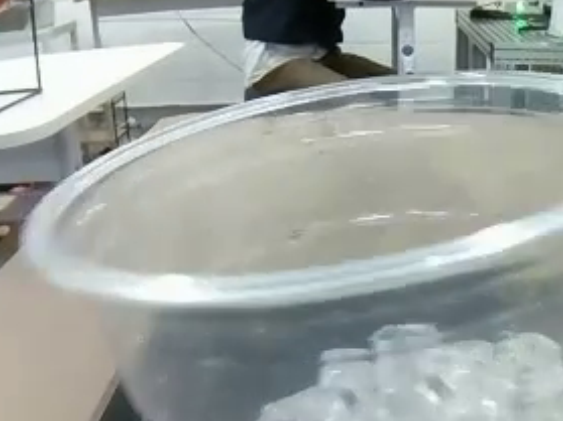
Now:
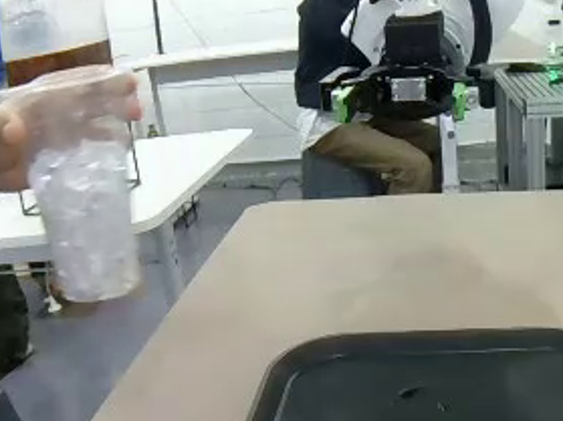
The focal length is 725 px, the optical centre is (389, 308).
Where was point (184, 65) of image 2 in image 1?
out of view
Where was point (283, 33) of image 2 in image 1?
out of view
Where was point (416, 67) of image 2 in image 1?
out of view
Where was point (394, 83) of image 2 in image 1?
out of view
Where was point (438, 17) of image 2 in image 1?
out of view
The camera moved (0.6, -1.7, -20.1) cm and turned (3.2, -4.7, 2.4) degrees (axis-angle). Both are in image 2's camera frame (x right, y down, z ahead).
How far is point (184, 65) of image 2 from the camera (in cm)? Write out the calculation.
Same point in image 1: out of view, so can't triangulate
Depth ≈ 333.0 cm
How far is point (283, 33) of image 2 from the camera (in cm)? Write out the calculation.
Same point in image 1: out of view, so can't triangulate
Depth ≈ 388.7 cm
